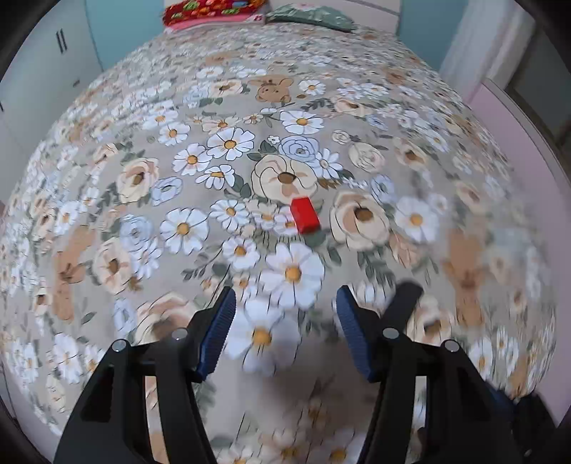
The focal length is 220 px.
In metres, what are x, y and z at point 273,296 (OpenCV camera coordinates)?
(-0.015, 0.062, 0.224)

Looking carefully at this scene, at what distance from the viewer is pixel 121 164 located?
28.7 centimetres

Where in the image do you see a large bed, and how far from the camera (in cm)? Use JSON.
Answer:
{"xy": [178, 150], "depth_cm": 30.0}

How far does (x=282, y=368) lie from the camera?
19.2cm

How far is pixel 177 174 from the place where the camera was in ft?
0.914

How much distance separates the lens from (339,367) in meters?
0.196

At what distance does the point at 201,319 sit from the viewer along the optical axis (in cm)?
8.7

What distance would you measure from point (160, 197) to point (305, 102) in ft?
1.069

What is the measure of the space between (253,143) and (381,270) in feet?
0.846

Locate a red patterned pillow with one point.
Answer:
(211, 9)

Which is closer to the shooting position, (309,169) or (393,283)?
(393,283)

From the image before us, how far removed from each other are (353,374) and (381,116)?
0.468 metres

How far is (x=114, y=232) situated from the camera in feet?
0.773

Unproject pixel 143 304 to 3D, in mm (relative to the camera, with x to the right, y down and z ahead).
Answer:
(-165, 77, 203)

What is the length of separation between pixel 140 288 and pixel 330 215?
251 mm

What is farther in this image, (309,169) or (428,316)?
(309,169)

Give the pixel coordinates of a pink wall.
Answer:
(527, 142)

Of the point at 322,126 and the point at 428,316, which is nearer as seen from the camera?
the point at 428,316

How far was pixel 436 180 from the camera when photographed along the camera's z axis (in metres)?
0.323

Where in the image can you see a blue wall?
[121, 32]

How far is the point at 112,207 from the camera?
252 millimetres
